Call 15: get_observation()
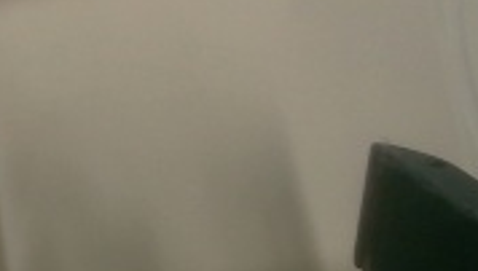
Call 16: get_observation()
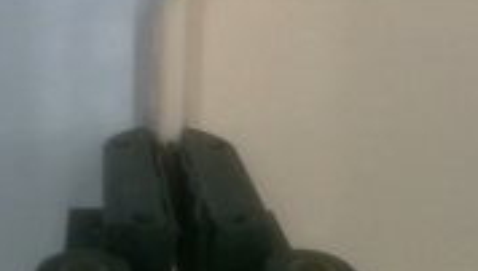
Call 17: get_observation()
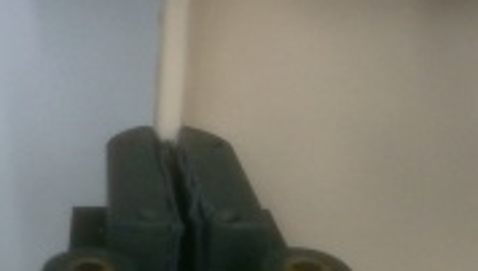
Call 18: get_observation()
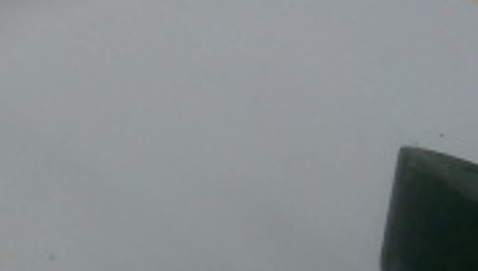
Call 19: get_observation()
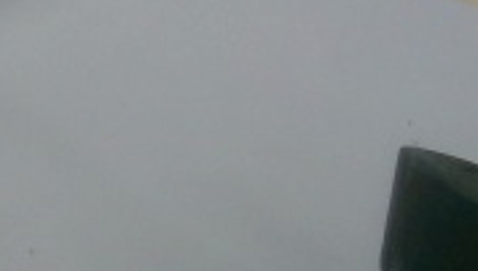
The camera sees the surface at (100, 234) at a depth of 24 cm.
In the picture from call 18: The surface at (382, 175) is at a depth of 28 cm.
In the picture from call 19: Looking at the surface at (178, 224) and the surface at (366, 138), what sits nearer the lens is the surface at (178, 224).
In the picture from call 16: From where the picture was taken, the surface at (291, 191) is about 11 cm away.
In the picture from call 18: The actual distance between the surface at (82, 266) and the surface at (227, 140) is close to 10 cm.
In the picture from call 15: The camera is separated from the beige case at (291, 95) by 13 cm.
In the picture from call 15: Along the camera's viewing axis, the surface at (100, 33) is 12 cm out.
